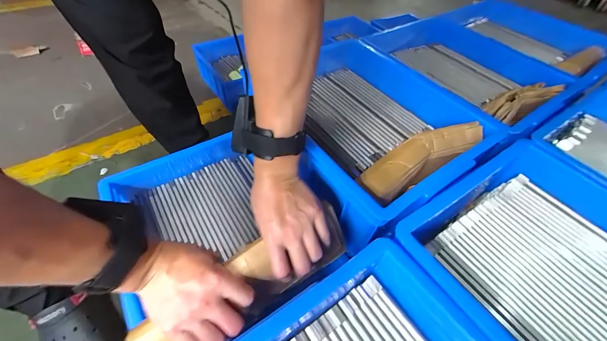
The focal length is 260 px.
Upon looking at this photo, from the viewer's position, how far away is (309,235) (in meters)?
0.283

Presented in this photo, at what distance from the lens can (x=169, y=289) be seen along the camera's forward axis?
10.00 inches

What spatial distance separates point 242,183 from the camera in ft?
1.607

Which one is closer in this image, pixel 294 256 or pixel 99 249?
pixel 99 249

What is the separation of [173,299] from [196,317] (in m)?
0.029

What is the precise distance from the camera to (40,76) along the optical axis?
1.061m

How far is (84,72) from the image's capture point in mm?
1141

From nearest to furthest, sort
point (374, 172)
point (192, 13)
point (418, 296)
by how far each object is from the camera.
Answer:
point (418, 296)
point (374, 172)
point (192, 13)

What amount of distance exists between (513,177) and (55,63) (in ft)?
5.307

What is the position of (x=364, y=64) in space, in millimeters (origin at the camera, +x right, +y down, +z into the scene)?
(127, -219, 532)

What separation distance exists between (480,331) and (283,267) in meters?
0.181

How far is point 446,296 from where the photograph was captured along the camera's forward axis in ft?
0.734

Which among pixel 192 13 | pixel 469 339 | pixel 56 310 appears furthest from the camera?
pixel 192 13

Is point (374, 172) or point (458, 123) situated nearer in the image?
point (374, 172)

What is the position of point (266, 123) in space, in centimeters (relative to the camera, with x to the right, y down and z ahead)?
(-3.9, -4.9, 26.7)

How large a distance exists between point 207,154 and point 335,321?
390mm

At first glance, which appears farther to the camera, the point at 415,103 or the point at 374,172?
the point at 415,103

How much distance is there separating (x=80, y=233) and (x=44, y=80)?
1.304 m

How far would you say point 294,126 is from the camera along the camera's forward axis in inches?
10.60

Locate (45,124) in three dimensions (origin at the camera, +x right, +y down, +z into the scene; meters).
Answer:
(-1.025, -0.184, 1.024)

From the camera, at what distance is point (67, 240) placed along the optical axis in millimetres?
197

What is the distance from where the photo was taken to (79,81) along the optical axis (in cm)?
111.9

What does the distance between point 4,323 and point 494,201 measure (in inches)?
36.19
